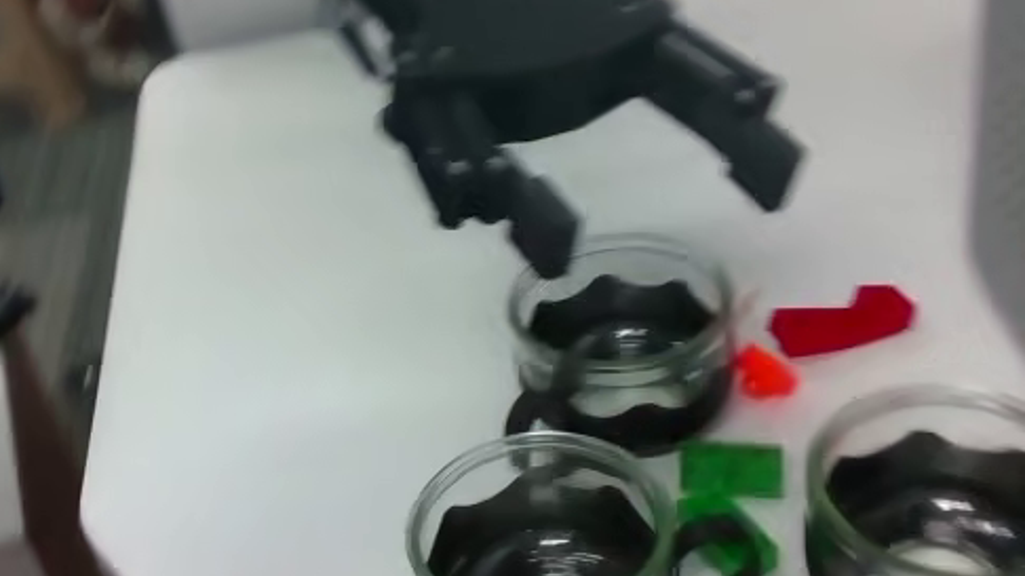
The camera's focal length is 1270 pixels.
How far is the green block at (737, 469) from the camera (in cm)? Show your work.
Real size ≈ 3.2 cm
Endpoints: (680, 469), (783, 469)
Size in the image = 783 − 680 = 103 px
Distance = focal length × real size ÷ size in the image = 1270 × 3.2 ÷ 103 = 39.5 cm
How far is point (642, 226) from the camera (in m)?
0.54
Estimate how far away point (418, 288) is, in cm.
53.8
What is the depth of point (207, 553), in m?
0.44
